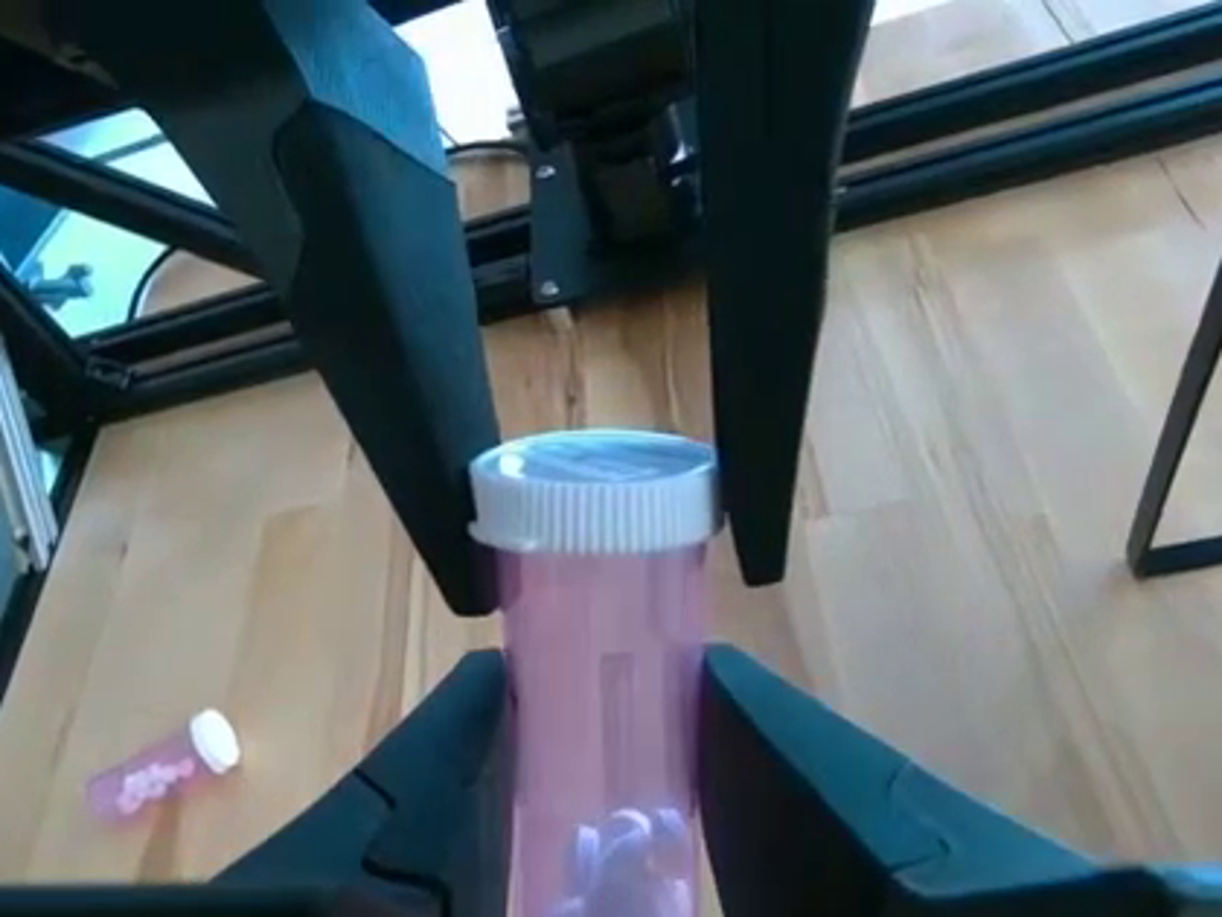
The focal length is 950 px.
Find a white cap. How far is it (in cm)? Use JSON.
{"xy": [580, 490], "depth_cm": 8.7}
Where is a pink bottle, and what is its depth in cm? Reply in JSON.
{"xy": [199, 752], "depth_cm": 39.9}
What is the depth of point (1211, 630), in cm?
31.1
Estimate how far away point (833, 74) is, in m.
0.081
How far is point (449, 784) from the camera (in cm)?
7.1
